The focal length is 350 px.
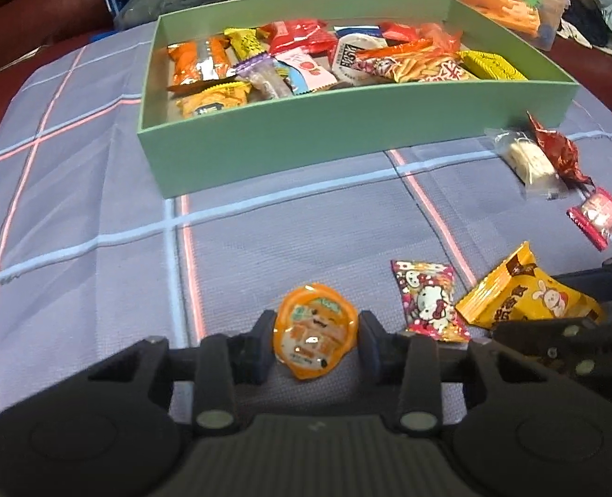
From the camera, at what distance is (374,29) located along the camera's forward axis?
347 millimetres

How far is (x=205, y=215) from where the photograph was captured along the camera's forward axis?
214 mm

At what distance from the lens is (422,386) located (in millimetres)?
74

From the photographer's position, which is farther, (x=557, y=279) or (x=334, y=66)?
(x=334, y=66)

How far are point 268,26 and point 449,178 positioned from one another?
0.268 metres

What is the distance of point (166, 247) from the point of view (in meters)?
0.200

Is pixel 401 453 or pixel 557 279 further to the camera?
pixel 557 279

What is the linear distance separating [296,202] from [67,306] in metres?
0.161

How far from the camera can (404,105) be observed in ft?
0.700

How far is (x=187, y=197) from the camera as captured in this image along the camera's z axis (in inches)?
8.74

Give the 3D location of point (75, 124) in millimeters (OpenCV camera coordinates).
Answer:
(-234, -122, 277)

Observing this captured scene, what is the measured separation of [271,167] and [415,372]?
17.8 cm

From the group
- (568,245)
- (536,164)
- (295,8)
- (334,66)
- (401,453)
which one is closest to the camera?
(401,453)

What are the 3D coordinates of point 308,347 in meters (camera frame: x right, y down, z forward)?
(0.001, 0.042, 0.144)

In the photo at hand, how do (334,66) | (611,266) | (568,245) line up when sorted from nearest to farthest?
(611,266), (568,245), (334,66)

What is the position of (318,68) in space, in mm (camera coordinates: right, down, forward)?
(11, -160, 280)

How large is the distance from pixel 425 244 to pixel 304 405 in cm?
11.7

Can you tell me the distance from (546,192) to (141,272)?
29.2 centimetres

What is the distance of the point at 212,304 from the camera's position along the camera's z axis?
0.181 m

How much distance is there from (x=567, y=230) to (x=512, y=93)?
0.118m

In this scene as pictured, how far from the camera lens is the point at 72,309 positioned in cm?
17.3

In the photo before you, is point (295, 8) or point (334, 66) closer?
point (334, 66)

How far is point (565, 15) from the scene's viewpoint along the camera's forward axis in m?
0.636
